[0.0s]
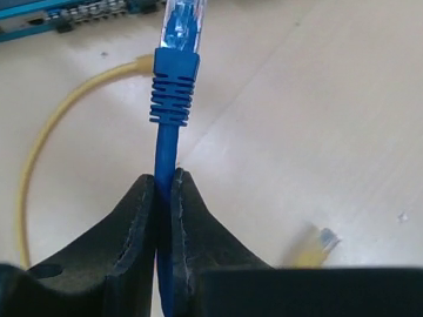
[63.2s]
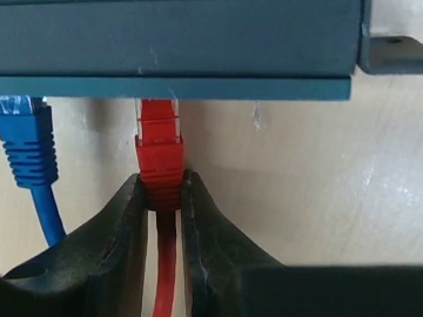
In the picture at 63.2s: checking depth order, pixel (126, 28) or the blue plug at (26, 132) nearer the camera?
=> pixel (126, 28)
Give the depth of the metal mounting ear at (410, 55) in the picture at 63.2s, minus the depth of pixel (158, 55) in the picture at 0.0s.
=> -1.3 in
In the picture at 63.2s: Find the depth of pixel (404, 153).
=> 5.6 in
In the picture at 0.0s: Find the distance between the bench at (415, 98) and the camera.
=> 12.9 in
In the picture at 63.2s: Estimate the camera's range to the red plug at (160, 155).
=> 5.3 in
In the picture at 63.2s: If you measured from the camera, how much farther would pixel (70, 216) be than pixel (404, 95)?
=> 1.2 in
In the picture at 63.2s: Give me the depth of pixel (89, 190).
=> 6.4 in
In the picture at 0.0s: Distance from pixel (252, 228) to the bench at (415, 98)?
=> 5.7 in
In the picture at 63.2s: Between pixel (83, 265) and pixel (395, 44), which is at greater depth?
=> pixel (395, 44)
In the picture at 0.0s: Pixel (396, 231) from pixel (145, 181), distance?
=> 9.3 in
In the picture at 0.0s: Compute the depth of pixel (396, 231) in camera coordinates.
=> 12.5 in
